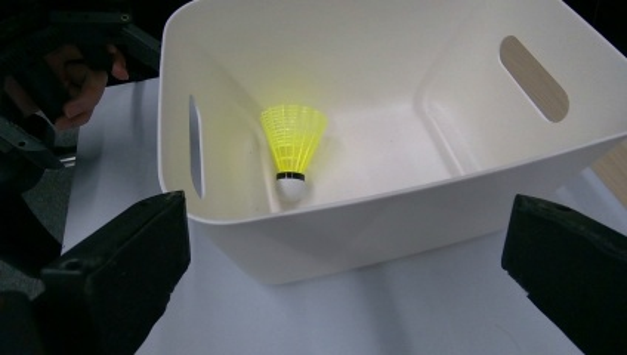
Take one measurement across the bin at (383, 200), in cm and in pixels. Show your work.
Actual size ≈ 23.0 cm
Edges: (158, 142), (618, 142)
Apparent size = 618 - 158 = 460 px
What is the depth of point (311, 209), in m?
0.137
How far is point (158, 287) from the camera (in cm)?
7.3
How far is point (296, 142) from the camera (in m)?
0.288
